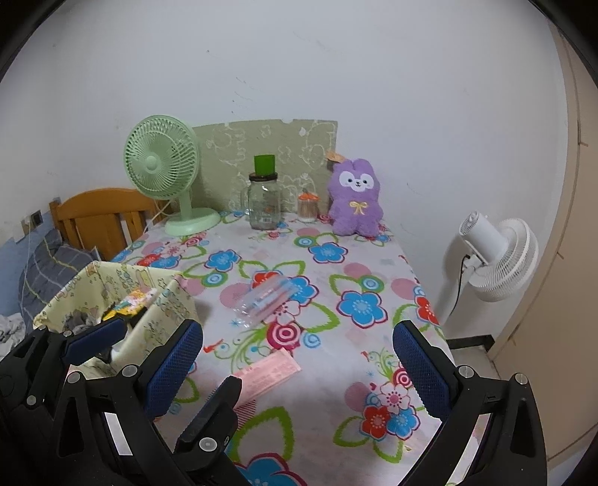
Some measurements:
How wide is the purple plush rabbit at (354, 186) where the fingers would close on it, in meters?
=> 0.117m
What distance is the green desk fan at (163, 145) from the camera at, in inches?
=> 15.9in
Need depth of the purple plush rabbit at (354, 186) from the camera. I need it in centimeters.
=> 54.2cm
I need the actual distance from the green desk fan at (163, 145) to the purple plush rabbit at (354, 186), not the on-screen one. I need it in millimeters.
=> 464mm
